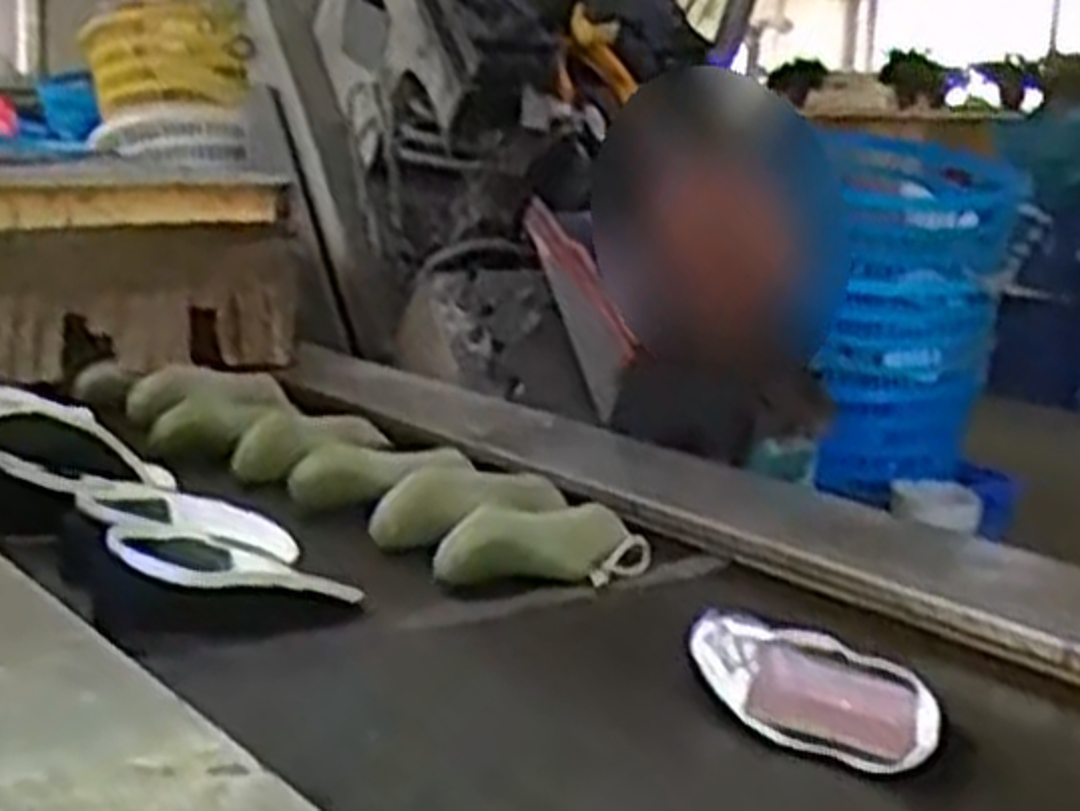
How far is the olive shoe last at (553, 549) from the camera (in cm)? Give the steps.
Opposite edges: (437, 546), (649, 546)
Physical size ≈ 20.8 cm
Size in the image = 649 − 437 = 212 px
Focal length ≈ 1540 px
Distance = focal length × physical size / size in the image = 1540 × 20.8 / 212 = 151.1 cm
